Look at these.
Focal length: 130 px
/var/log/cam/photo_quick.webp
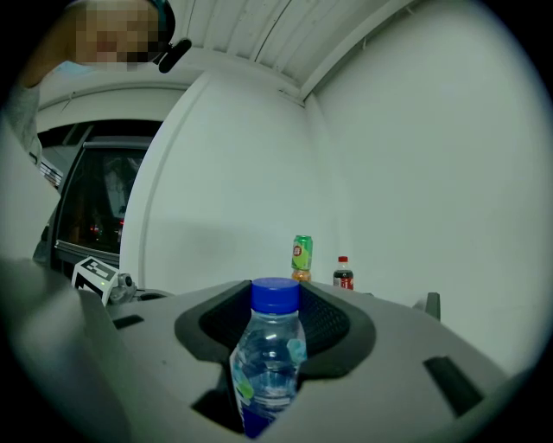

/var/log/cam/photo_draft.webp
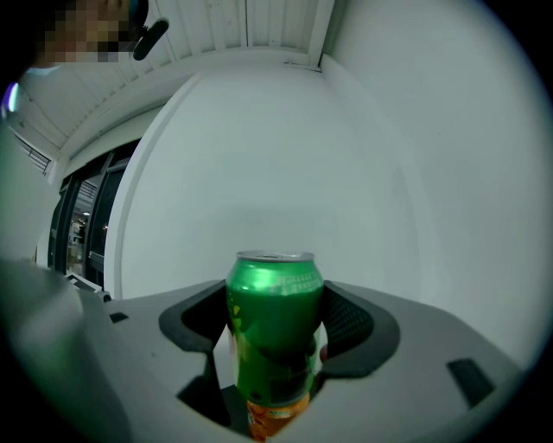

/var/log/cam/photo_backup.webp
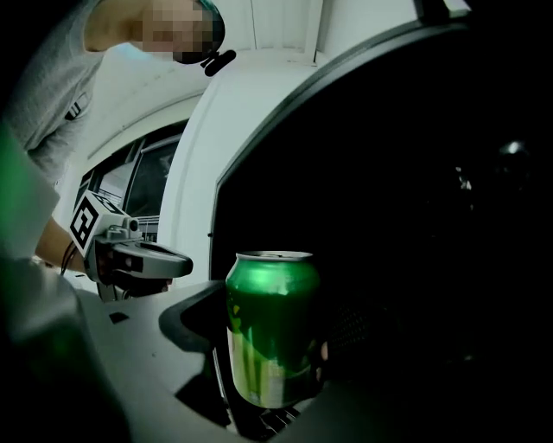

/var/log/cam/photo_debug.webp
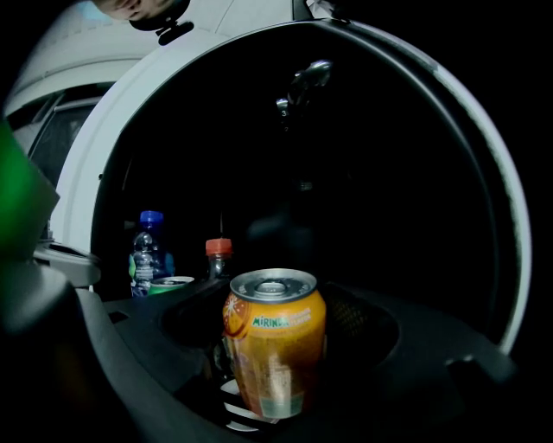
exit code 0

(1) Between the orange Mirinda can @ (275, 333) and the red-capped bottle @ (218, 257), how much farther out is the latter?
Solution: The red-capped bottle @ (218, 257) is 7.9 cm farther back.
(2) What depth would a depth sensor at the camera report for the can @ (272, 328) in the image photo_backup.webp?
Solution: The camera is 7.7 cm from the can @ (272, 328) in the image photo_backup.webp.
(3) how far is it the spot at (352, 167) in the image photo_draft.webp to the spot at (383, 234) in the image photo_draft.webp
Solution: 25.8 cm
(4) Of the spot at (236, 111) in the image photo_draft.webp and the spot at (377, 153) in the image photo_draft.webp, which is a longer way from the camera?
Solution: Looks like the spot at (236, 111) in the image photo_draft.webp.
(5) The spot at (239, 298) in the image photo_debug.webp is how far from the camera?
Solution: Depth: 6.1 cm.
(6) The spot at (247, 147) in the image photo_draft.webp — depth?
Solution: The spot at (247, 147) in the image photo_draft.webp sits about 42.1 cm away.
